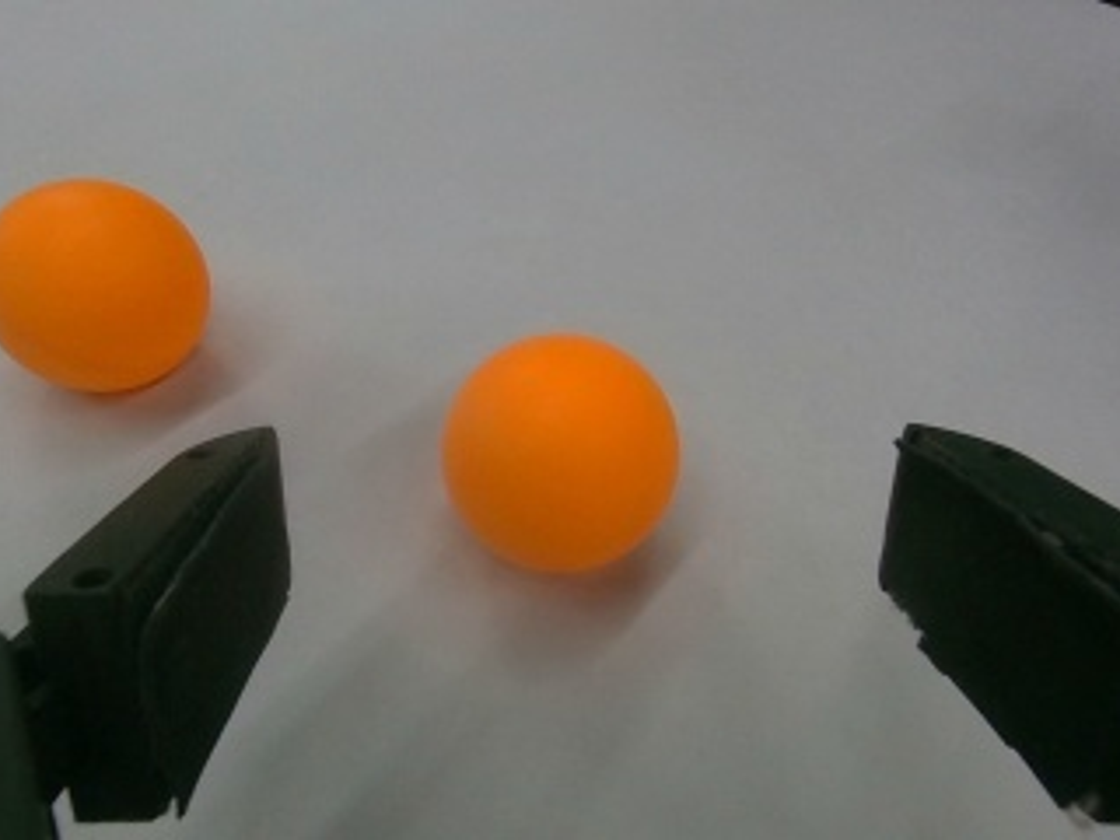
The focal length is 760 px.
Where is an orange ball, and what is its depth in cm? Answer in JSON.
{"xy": [89, 271], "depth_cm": 13.2}
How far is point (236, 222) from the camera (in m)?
0.194
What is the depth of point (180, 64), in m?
0.241
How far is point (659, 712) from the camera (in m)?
0.124
